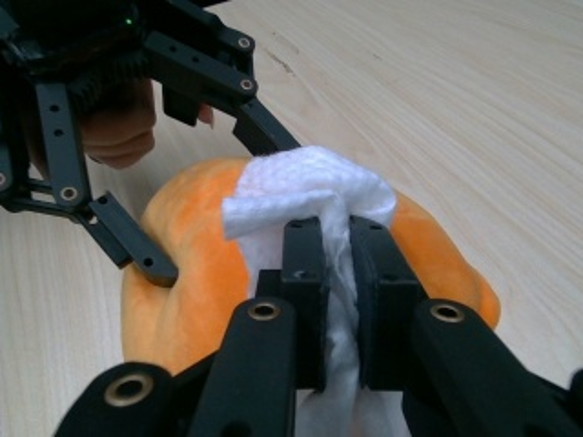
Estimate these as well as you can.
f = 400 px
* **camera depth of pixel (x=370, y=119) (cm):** 31.4
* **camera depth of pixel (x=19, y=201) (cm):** 13.6
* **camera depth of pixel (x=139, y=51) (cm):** 16.3
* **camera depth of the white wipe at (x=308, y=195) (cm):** 10.4
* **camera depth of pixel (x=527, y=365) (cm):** 18.2
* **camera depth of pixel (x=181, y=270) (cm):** 11.8
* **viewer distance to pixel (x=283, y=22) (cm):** 44.4
